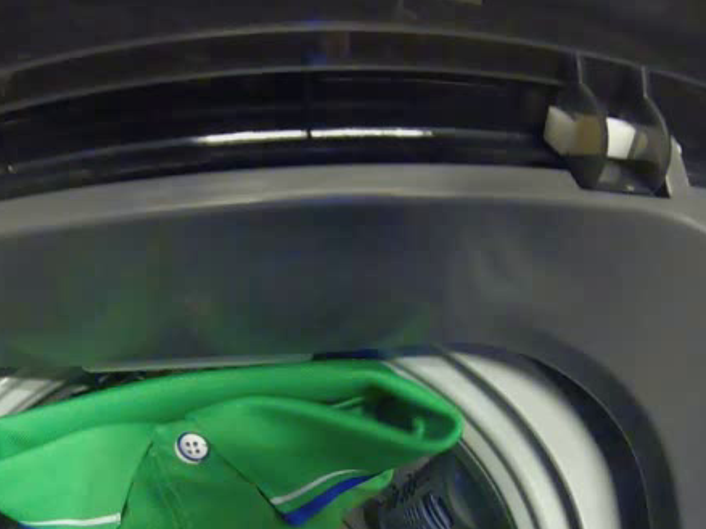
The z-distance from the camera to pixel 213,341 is 12.8 centimetres.
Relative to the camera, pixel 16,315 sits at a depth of 11.0 centimetres.
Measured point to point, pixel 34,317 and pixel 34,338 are 0.9 centimetres apart.
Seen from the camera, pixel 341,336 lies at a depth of 13.3 centimetres.
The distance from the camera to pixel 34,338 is 11.6 centimetres.
